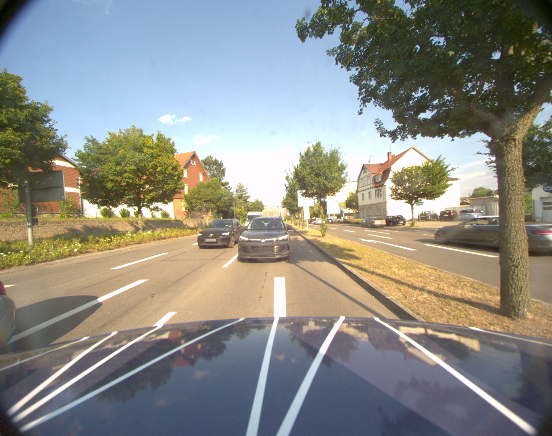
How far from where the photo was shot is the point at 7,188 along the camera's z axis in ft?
28.0

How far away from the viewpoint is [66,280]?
19.1ft

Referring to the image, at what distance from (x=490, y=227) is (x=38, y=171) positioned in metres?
20.7

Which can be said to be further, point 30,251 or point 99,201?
point 99,201

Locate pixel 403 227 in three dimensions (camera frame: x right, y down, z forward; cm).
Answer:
(1522, 91, 2325)

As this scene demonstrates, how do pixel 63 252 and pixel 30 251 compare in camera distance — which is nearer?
pixel 30 251

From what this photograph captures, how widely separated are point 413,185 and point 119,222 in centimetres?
3200

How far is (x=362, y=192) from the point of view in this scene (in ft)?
136

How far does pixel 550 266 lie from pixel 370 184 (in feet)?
112

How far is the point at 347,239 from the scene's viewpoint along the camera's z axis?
44.9 feet

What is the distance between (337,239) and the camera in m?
12.8

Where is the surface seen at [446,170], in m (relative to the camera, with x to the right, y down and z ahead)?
(17.05, -5.00, 19.56)

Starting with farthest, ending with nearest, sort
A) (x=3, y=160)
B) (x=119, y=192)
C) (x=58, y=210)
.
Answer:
(x=58, y=210) → (x=119, y=192) → (x=3, y=160)

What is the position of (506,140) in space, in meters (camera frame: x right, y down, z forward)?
(2.61, -0.91, 2.21)

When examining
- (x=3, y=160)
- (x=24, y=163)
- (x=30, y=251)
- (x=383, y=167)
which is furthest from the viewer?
(x=383, y=167)

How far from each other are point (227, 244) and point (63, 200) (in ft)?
25.3

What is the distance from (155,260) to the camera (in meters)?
8.50

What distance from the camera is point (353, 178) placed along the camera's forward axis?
78357mm

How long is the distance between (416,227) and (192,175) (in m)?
35.7

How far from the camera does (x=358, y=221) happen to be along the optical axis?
35997mm

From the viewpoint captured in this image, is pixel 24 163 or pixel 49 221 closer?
pixel 24 163

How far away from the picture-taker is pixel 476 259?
6.82 metres

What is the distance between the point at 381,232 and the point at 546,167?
998 cm
